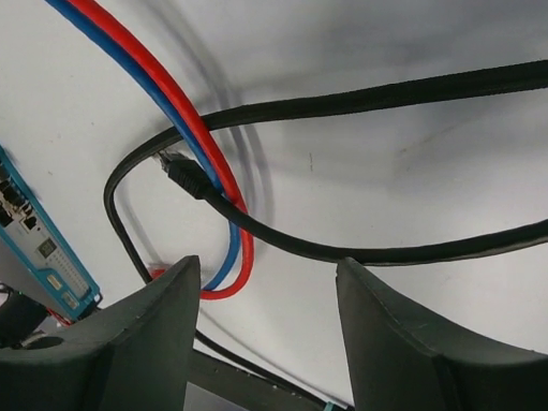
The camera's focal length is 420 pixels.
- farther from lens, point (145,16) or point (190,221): point (190,221)
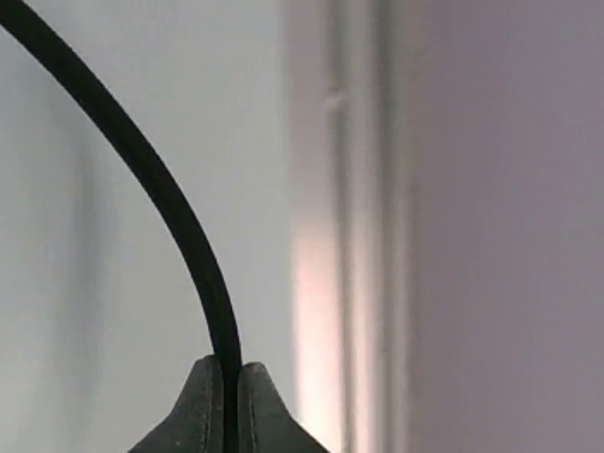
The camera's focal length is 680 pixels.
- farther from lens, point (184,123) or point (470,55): point (470,55)
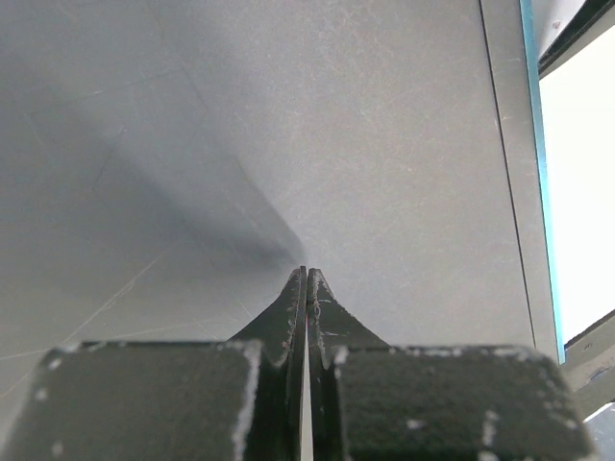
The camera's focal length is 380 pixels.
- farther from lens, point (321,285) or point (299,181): point (299,181)
